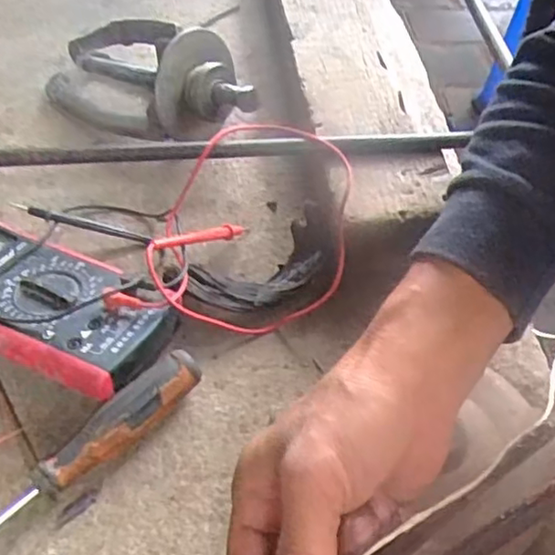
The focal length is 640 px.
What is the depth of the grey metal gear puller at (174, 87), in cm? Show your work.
Endpoints: (55, 73), (258, 107)
Physical size ≈ 18.3 cm
Size in pixels = √((258 − 55)² + (107 − 73)²) = 206 px
Depth = focal length × physical size / size in pixels = 640 × 18.3 / 206 = 56.9 cm
